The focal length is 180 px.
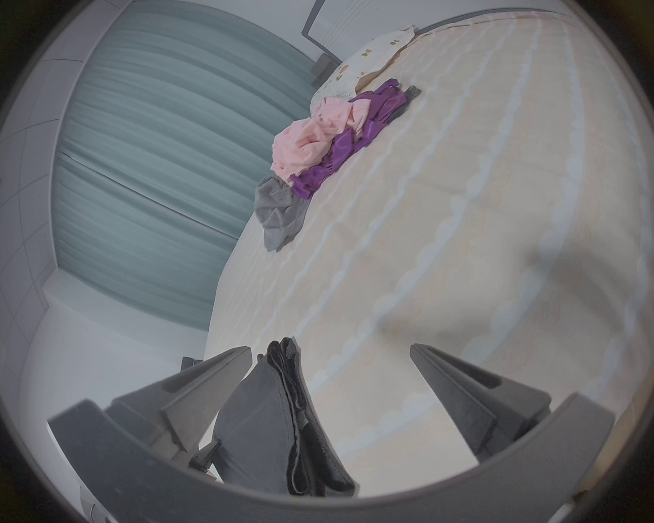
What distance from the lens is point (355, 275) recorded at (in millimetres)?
191

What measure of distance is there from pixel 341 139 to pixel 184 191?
1.585 m

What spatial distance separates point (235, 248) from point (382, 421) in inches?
53.89

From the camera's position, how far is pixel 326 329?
0.195m

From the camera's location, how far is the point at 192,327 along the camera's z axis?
81.70 inches

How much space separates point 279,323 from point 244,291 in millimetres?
317

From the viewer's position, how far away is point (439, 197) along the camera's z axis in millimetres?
141

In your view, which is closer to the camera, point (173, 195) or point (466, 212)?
point (466, 212)

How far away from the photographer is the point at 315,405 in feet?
0.520

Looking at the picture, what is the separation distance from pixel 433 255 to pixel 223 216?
5.669 ft

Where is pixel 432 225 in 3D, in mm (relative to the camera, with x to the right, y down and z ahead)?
(93, -32, 139)

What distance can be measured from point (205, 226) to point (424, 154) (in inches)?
70.56

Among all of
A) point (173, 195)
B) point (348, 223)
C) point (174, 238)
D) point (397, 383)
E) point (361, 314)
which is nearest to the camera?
point (397, 383)

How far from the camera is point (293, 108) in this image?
1124 mm

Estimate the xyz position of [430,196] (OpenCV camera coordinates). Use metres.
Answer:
(0.100, -0.063, 0.149)

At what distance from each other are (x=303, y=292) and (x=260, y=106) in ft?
5.068

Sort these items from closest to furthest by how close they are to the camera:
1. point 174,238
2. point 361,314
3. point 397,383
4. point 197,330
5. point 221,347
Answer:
point 397,383 → point 361,314 → point 221,347 → point 174,238 → point 197,330

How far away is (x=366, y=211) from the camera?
21.7 centimetres

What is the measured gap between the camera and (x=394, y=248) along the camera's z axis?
0.164 metres

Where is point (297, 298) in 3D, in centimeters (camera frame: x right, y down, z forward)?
(-4.5, 5.6, 26.6)

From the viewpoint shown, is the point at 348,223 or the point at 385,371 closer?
the point at 385,371

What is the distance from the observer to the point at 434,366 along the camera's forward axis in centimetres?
6.5
